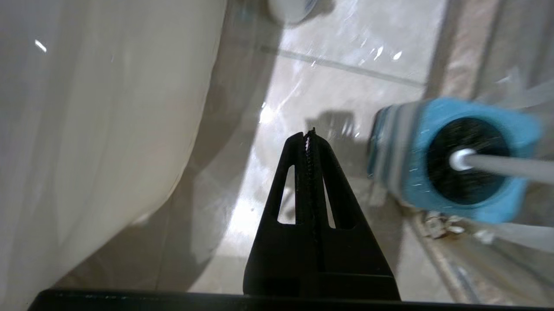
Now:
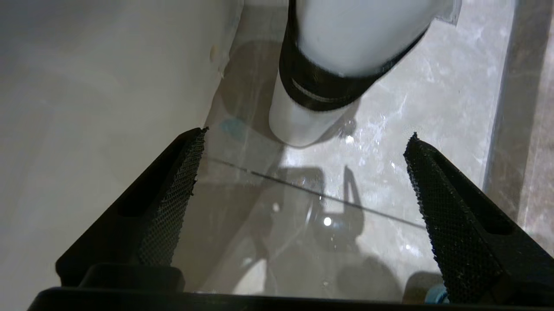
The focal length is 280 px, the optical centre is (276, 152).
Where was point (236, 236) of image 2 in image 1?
[257, 91]
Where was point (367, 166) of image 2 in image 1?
[344, 35]
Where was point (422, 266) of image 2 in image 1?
[386, 103]
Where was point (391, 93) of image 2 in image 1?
out of view
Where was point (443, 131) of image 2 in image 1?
[405, 0]
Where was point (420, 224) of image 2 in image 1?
[386, 75]
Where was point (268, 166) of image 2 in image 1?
[273, 41]
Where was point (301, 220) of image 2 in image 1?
[299, 77]
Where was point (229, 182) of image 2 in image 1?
[248, 55]
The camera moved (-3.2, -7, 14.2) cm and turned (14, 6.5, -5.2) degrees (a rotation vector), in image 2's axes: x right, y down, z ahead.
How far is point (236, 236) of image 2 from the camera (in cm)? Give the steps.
Same point in image 1: (257, 91)
Lens distortion: small
Corrected for the turn = (257, 91) rotated by (-14, -6.5, 5.2) degrees = (228, 157)
Shift in y = 157 - 236 = -79 px
Pixels from centre = 157 - 152 = 5 px
Depth = (focal length * move down - pixels from centre * move ahead) / shift = (280 * (-7) - 5 * 14.2) / (-79) = (-1960 - 71) / (-79) = -2031 / (-79) = 25.7 cm
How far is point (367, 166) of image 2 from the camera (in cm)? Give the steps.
Same point in image 1: (344, 35)
Lens distortion: small
Corrected for the turn = (344, 35) rotated by (-14, -6.5, 5.2) degrees = (314, 115)
Shift in x = 314 - 367 = -53 px
Pixels from centre = 314 - 276 = 38 px
Depth = (focal length * move right - pixels from centre * move ahead) / shift = (280 * (-3.2) - 38 * 14.2) / (-53) = (-896 - 539.6) / (-53) = -1435.6 / (-53) = 27.1 cm
